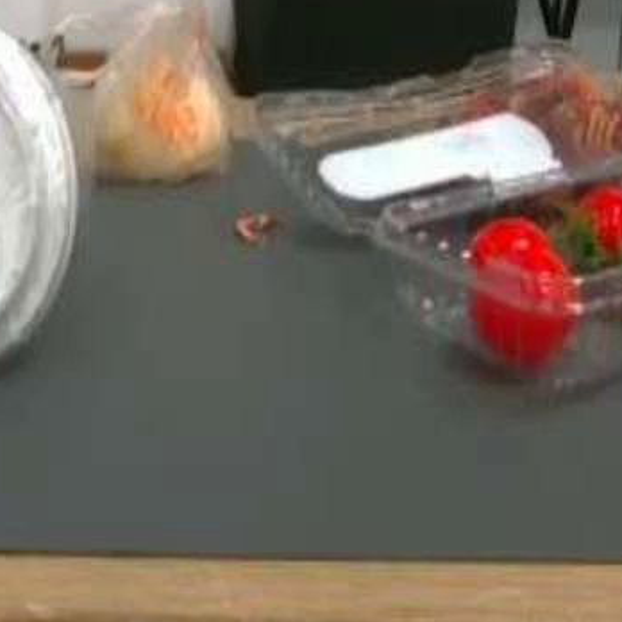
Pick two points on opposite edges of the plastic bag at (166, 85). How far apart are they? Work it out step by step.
Actual size ≈ 7.6 cm
Edge pixels: (91, 110), (220, 68)
Size in pixels = √((220 - 91)² + (110 - 68)²) = 136 px
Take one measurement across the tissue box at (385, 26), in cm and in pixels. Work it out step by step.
Actual size ≈ 22.4 cm
Edge pixels: (235, 29), (514, 25)
Size in pixels = √((514 - 235)² + (29 - 25)²) = 279 px
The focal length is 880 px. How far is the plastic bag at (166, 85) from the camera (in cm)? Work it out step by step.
Distance = focal length · actual size / size in pixels = 880 · 7.6 / 136 = 49.2 cm
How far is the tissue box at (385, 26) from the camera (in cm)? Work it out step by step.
Distance = focal length · actual size / size in pixels = 880 · 22.4 / 279 = 70.7 cm
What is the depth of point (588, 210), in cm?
35.1
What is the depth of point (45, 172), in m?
0.282
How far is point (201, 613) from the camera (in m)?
0.201
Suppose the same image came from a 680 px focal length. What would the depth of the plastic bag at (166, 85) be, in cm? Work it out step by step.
Distance = focal length · actual size / size in pixels = 680 · 7.6 / 136 = 38.0 cm
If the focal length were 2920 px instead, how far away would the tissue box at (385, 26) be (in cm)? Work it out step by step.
Distance = focal length · actual size / size in pixels = 2920 · 22.4 / 279 = 234.4 cm
